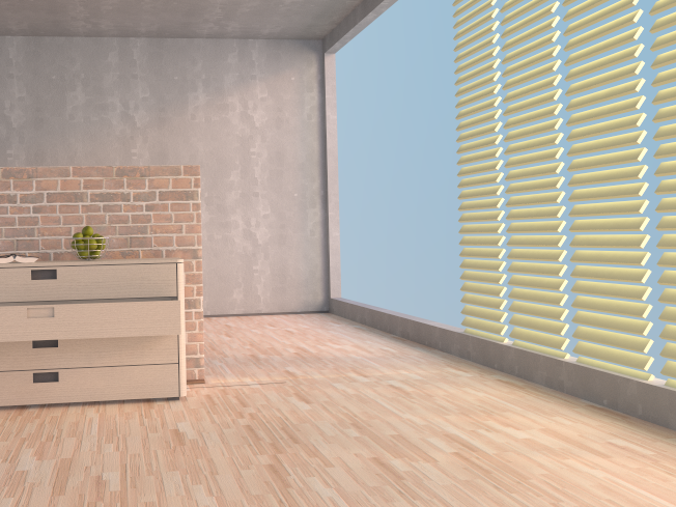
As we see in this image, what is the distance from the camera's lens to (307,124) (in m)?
8.27

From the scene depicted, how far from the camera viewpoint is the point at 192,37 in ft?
26.2

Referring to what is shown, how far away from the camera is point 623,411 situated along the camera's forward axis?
11.8 feet

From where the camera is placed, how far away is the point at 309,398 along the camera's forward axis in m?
3.98

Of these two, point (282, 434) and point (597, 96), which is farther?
point (597, 96)

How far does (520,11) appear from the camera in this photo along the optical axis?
4377 millimetres

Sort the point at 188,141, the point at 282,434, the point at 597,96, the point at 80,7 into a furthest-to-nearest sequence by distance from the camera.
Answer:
the point at 188,141
the point at 80,7
the point at 597,96
the point at 282,434

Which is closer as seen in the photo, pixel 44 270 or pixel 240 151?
pixel 44 270

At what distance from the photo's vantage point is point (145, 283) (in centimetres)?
391

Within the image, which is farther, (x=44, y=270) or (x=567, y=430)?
(x=44, y=270)

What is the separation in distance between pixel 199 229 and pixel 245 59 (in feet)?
13.3

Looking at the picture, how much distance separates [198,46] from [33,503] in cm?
612

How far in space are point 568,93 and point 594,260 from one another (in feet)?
2.38

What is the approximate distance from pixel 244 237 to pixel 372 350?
9.40 feet

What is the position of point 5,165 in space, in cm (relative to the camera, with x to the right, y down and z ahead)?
(-283, -75, 764)

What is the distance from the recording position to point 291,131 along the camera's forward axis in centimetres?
823

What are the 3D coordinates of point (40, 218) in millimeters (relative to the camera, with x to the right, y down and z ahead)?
(-1398, -165, 4237)

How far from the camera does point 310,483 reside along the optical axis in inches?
104

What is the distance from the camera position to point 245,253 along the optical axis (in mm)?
8146

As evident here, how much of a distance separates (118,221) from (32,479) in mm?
1837

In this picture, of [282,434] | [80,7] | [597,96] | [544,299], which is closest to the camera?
[282,434]

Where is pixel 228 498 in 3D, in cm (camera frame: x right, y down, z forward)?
(-30, 66, 249)

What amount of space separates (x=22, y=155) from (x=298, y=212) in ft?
8.05
